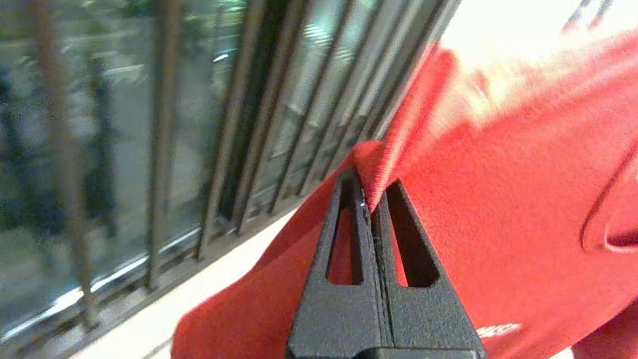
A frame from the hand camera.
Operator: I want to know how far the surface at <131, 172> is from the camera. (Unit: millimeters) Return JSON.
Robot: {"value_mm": 606}
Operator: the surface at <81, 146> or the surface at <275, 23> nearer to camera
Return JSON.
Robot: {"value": "surface at <81, 146>"}
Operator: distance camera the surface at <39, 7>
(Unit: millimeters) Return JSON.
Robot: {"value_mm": 373}
